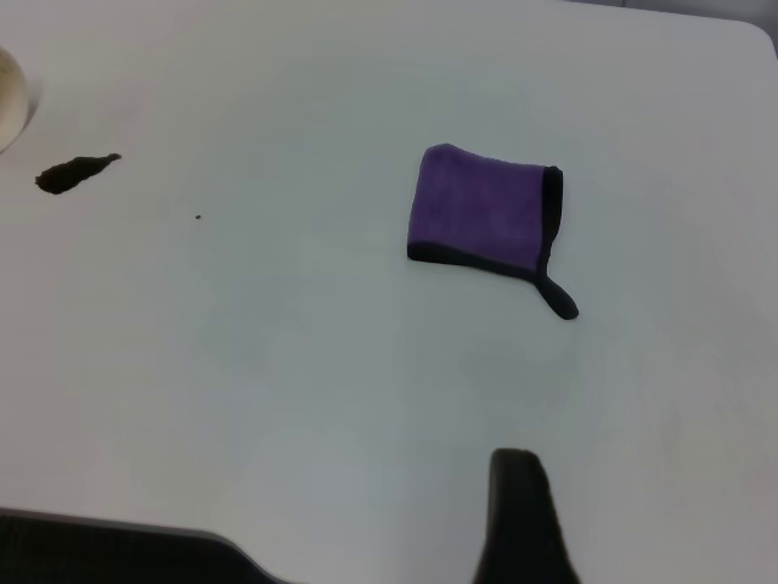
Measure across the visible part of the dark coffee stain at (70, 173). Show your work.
Physical size ≈ 6.2 cm
Edges: (41, 188), (110, 153)
Apparent size = √((110 - 41)² + (188 - 153)²) = 77 px
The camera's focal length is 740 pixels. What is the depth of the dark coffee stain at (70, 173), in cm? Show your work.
Depth = focal length · physical size / apparent size = 740 · 6.2 / 77 = 59.6 cm
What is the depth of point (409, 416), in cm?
50.4
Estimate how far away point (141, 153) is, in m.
0.62
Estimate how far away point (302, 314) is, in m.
0.55
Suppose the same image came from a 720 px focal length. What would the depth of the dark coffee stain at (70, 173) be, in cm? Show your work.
Depth = focal length · physical size / apparent size = 720 · 6.2 / 77 = 58.0 cm
